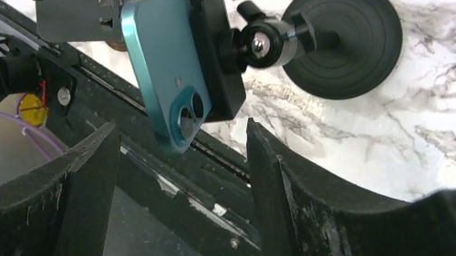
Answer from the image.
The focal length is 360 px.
From the tips of the fingers, how far is it to the phone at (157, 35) in inches? Return JSON. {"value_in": 1.6}
